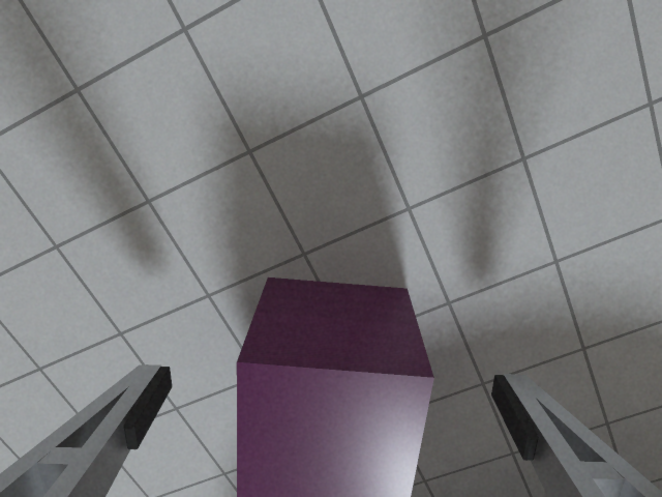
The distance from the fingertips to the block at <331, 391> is 0.02 m.
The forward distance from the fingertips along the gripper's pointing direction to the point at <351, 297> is 0.01 m.
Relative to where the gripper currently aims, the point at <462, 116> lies 0.03 m to the right and 0.06 m up.
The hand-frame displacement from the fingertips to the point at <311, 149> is 0.00 m to the left, 0.05 m up and 0.02 m forward.
